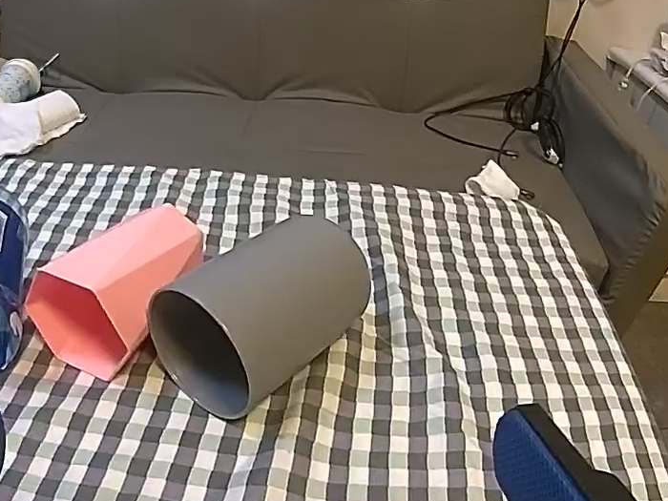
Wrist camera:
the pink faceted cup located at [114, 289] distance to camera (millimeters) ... 274
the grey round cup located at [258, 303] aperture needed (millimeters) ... 66
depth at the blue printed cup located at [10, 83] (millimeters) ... 1038
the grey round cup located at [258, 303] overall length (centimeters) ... 12
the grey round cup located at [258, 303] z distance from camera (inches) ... 10
